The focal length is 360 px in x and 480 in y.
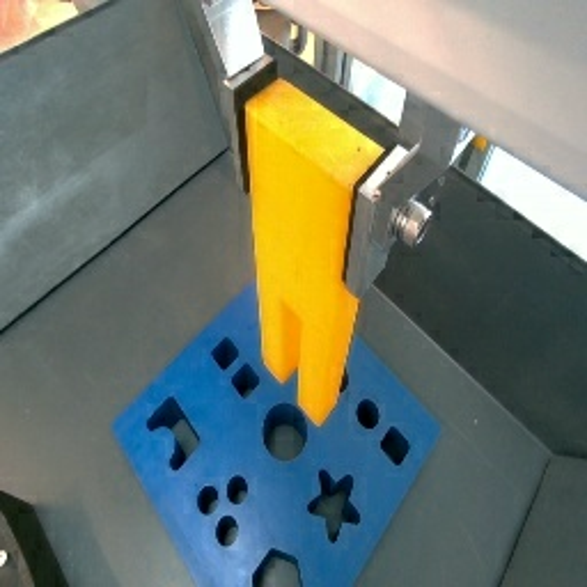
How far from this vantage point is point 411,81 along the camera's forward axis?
0.077m

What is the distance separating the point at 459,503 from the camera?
364mm

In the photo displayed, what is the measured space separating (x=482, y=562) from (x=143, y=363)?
0.392 m

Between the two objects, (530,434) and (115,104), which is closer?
(530,434)

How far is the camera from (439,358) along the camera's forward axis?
43.4cm

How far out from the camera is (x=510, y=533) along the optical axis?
35.3 centimetres

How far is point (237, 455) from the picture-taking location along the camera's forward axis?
0.334 m

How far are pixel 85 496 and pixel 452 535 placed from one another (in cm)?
37.0

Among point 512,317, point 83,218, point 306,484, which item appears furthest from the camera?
point 83,218

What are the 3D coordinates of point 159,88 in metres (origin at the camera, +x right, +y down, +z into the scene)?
(-0.192, -0.231, 0.534)

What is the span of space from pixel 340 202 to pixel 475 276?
320 mm

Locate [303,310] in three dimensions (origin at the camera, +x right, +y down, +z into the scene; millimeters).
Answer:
(8, 6, 171)

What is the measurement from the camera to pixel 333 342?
0.172 meters

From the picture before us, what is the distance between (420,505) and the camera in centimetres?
36.3

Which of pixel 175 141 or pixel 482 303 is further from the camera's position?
pixel 175 141

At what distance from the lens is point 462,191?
35.9cm

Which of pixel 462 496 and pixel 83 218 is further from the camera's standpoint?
pixel 83 218

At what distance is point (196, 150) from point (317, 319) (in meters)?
0.462

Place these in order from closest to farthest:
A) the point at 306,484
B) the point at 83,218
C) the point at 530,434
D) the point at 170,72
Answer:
the point at 306,484, the point at 530,434, the point at 83,218, the point at 170,72

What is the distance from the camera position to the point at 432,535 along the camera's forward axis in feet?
1.150

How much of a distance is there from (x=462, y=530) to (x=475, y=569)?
0.026m

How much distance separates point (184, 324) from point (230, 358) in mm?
76

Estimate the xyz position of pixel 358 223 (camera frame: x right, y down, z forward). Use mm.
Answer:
(23, -17, 114)
